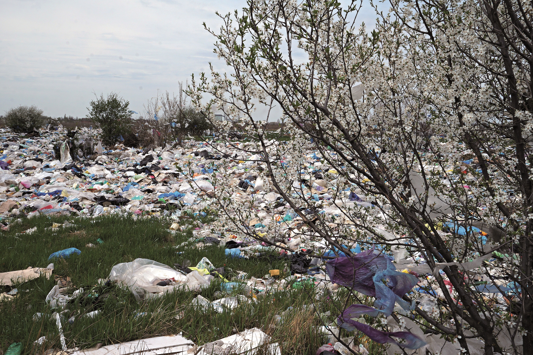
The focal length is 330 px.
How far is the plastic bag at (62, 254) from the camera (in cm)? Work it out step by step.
Edge pixels: (47, 258), (80, 251)
Real span ≈ 36.0 cm
Span in the image = sqrt((80 - 47)^2 + (258 - 251)^2) = 34 px
Depth = focal length * real span / span in the image = 330 * 36.0 / 34 = 349.4 cm
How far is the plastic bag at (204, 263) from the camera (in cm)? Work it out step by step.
Edge pixels: (201, 258), (214, 269)
Real span ≈ 16.8 cm
Span in the image = sqrt((214 - 201)^2 + (269 - 258)^2) = 17 px
Depth = focal length * real span / span in the image = 330 * 16.8 / 17 = 326.1 cm
